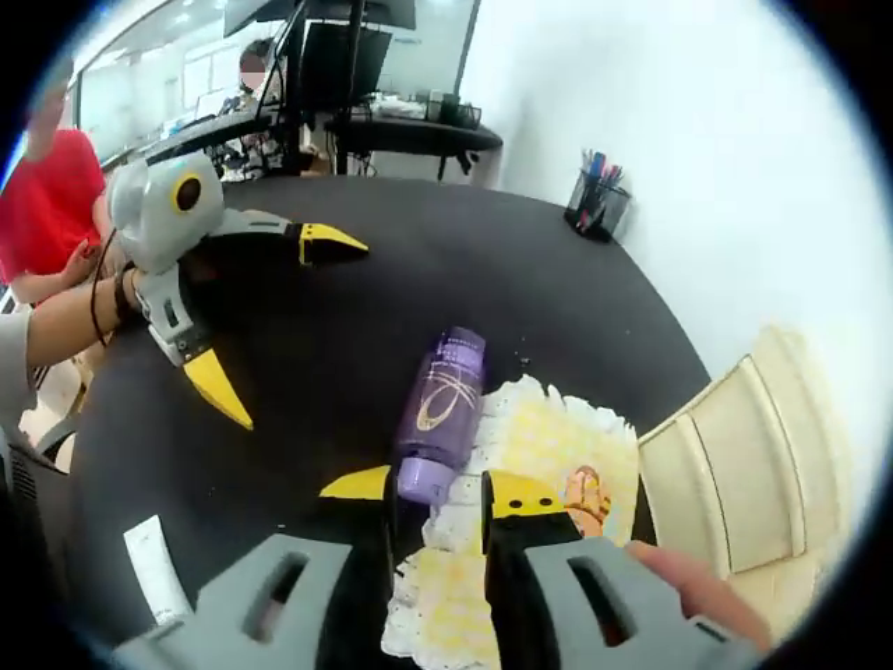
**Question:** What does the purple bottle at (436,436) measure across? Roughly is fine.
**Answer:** Around 4 centimeters

